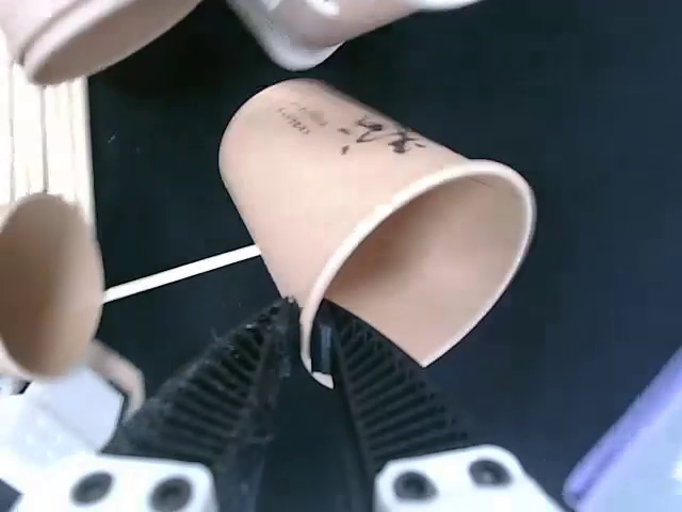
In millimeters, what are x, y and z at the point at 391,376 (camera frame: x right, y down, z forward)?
(12, 27, 102)

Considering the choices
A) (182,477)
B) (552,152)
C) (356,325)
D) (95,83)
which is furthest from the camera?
(552,152)

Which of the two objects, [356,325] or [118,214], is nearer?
[356,325]

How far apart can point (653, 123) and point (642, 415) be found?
210mm

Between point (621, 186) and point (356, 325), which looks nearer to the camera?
point (356, 325)

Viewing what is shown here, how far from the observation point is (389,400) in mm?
96

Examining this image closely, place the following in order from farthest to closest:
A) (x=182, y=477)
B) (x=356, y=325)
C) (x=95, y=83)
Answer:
(x=95, y=83) > (x=356, y=325) > (x=182, y=477)

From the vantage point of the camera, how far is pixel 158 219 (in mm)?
236

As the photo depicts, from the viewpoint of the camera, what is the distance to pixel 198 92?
8.78 inches

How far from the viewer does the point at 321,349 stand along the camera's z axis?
121 mm

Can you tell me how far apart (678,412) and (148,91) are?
411mm

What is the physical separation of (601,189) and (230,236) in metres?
0.215

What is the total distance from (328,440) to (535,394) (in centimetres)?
14.0

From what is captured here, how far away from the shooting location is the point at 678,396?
1.152ft

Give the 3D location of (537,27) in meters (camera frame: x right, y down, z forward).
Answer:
(0.103, -0.113, 0.248)

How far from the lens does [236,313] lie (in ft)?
0.848

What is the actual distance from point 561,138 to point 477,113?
53 mm

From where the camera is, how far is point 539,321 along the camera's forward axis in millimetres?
304

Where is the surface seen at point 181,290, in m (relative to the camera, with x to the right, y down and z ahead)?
(-0.079, 0.021, 0.249)

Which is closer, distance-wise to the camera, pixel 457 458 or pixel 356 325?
pixel 457 458

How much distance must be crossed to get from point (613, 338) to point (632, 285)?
0.124 feet

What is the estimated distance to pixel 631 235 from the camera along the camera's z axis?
30.0cm

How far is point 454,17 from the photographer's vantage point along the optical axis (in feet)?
0.778
